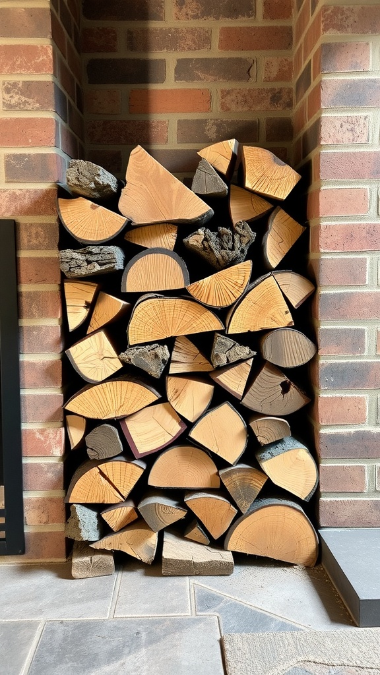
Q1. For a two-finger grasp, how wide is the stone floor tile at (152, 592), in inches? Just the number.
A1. 5.3

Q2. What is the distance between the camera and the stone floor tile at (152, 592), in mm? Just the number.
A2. 1377

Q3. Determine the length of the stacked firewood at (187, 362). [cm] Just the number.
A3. 83.6

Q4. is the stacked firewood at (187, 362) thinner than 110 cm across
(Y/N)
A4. Y

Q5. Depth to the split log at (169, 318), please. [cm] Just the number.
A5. 141.2

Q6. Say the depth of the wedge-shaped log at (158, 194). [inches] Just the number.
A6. 55.3

